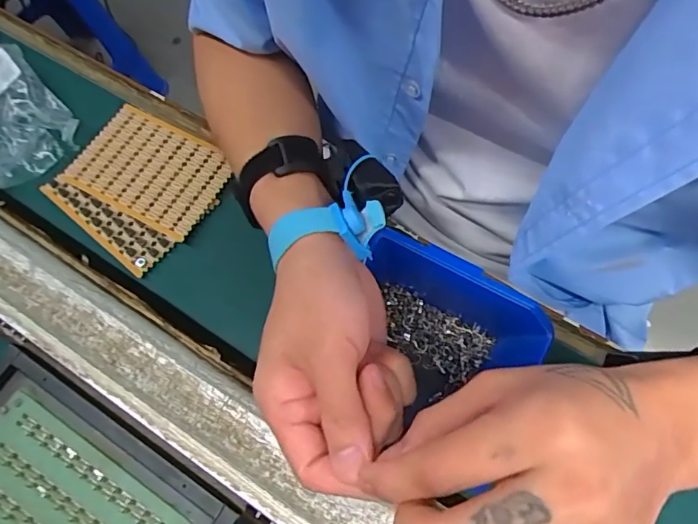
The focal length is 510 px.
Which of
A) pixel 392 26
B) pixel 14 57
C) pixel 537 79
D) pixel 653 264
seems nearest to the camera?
pixel 537 79

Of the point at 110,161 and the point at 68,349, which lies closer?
the point at 68,349

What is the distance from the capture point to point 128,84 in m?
0.46

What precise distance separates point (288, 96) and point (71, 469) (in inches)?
10.81

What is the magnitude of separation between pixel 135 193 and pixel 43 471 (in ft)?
0.71

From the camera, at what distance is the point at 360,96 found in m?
0.36

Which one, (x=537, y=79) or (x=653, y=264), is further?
(x=653, y=264)

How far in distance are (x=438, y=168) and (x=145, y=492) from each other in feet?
1.00

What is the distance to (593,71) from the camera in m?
0.23

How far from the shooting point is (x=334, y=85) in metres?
0.35

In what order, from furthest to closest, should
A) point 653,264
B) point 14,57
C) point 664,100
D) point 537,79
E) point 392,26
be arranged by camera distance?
point 14,57
point 653,264
point 392,26
point 537,79
point 664,100

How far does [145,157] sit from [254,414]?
259mm

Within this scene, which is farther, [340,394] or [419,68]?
[419,68]

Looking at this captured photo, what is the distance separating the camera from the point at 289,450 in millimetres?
239

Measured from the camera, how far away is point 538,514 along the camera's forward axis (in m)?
0.17

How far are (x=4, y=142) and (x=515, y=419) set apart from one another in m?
0.49

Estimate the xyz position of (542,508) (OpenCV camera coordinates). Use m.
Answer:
(0.065, 0.082, 0.167)

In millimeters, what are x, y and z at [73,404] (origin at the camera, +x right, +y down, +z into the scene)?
(-168, 87, 312)

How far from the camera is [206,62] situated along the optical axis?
378 mm

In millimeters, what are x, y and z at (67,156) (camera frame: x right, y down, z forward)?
(-244, -92, 447)

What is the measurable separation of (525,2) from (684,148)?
0.301 feet

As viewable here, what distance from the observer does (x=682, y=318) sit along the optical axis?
0.55 m

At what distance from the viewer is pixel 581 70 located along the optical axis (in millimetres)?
238
